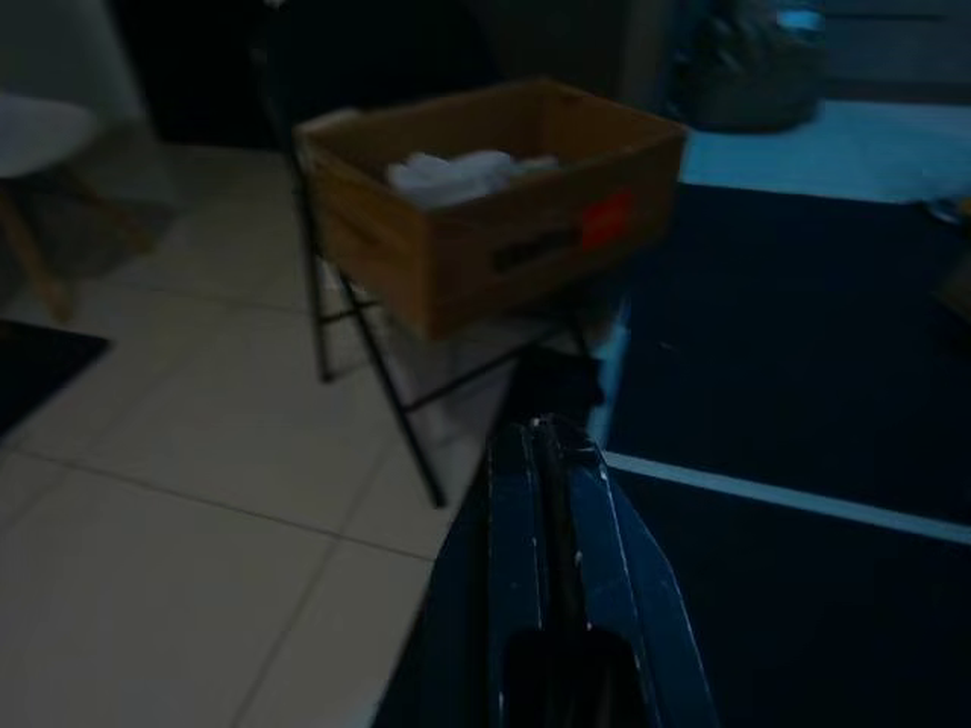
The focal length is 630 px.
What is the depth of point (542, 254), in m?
0.77
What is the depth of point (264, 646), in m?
0.87
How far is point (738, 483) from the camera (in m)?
1.03
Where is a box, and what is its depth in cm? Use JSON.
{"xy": [493, 199], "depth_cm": 67.7}
